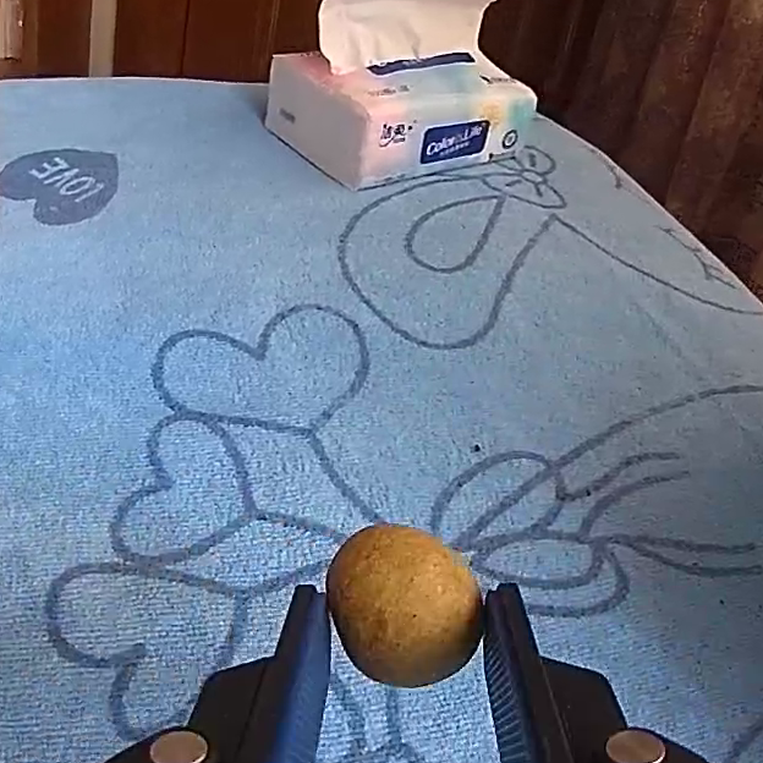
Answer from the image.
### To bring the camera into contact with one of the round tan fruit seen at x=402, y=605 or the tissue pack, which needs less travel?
the round tan fruit

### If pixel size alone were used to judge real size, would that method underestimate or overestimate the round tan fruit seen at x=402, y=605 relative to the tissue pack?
overestimate

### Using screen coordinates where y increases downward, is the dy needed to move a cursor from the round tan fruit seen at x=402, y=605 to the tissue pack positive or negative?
negative

